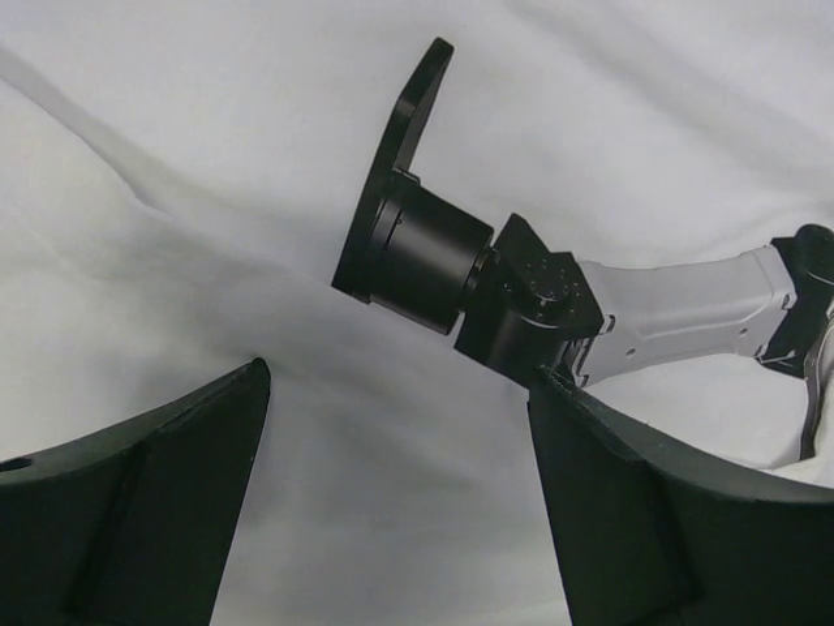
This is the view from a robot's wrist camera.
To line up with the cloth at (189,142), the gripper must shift left.
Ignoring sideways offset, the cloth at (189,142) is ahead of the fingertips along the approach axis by 4.3 cm.
